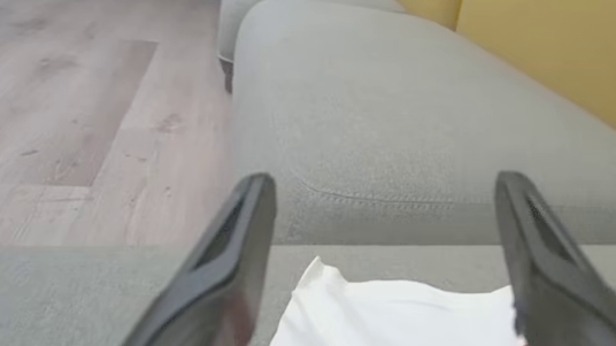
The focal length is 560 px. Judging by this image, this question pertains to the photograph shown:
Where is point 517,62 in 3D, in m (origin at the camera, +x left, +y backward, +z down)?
(-0.468, -1.202, -0.248)

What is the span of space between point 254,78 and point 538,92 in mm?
470

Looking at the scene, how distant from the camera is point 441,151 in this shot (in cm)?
59.9

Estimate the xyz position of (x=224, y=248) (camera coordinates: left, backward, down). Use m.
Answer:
(0.013, -0.090, 0.012)

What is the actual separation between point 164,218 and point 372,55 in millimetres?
492

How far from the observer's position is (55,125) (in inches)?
54.97

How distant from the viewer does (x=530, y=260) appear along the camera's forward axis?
8.1cm

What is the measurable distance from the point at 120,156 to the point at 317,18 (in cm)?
53.0

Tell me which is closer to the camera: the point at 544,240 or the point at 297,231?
the point at 544,240

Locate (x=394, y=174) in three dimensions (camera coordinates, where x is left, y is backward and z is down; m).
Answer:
(-0.087, -0.560, 0.001)

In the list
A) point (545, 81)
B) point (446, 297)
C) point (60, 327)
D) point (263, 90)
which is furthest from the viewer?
point (545, 81)

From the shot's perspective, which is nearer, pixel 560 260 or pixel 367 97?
pixel 560 260

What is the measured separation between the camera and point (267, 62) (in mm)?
908

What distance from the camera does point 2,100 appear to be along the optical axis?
149.8 cm

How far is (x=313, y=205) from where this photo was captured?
1.770 ft

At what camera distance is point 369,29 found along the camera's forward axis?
1121 mm

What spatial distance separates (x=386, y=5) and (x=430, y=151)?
1273 millimetres

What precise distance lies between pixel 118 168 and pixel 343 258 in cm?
96.2

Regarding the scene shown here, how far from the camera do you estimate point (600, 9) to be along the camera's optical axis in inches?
36.92

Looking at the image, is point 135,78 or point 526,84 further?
point 135,78

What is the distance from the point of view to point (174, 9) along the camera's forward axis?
2801mm

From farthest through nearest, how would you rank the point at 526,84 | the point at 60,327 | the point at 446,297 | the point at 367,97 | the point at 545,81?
the point at 545,81 → the point at 526,84 → the point at 367,97 → the point at 446,297 → the point at 60,327

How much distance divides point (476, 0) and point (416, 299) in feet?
4.30
